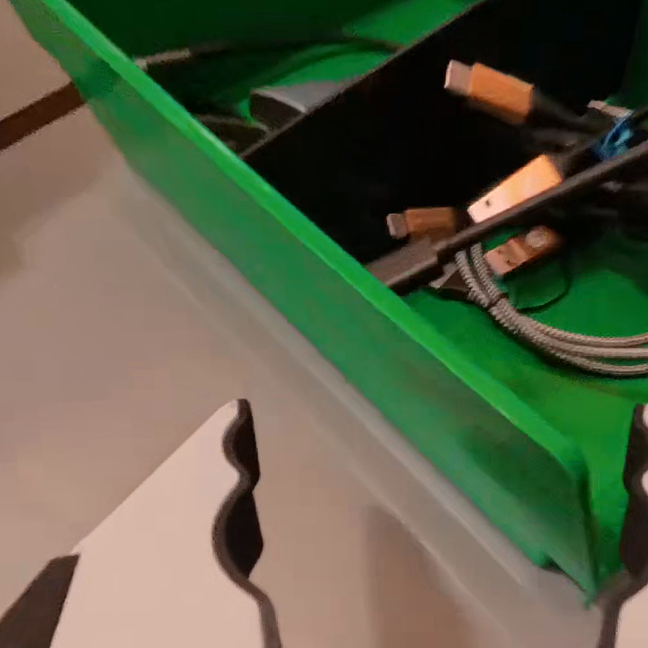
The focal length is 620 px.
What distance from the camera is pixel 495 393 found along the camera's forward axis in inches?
4.03

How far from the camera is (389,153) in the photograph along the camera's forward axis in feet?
0.738

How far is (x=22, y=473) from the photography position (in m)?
0.234

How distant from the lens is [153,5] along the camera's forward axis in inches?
12.21

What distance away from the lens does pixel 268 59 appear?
0.348 m

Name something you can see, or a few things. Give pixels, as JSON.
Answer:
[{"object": "grey adapter", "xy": [289, 99]}, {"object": "black divider", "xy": [506, 71]}]

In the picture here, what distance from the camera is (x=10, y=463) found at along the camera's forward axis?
0.779 feet
